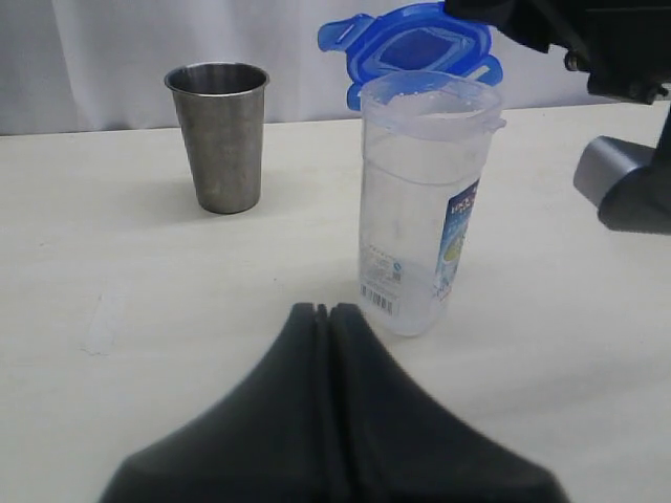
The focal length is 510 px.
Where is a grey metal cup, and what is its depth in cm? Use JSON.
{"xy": [206, 121], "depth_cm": 42.8}
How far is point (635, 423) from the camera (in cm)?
31.3
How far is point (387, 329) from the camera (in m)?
0.373
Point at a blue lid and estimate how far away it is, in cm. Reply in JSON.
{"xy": [453, 46], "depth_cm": 27.8}
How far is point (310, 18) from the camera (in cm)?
61.7
